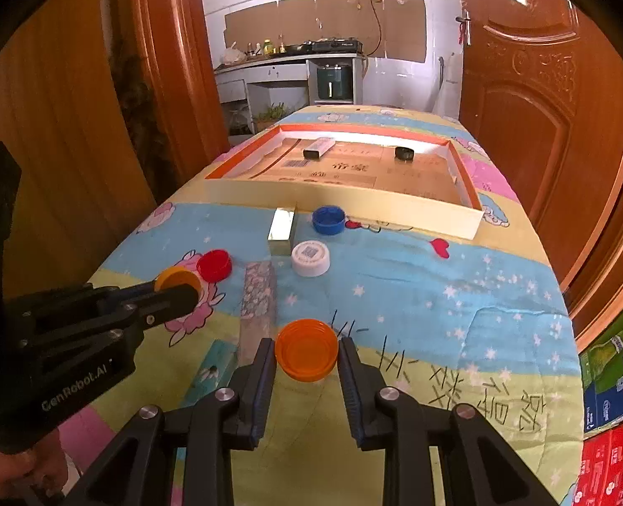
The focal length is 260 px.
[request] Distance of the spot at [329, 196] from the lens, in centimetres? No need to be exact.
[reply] roughly 24 centimetres
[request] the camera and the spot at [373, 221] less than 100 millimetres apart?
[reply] no
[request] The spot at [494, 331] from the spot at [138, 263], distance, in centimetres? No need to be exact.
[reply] roughly 33 centimetres
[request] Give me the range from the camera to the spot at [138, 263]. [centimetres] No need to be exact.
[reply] roughly 23 centimetres
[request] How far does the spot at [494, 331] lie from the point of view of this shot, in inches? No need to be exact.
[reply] roughly 6 inches
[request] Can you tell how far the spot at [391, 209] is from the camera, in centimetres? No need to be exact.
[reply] roughly 23 centimetres
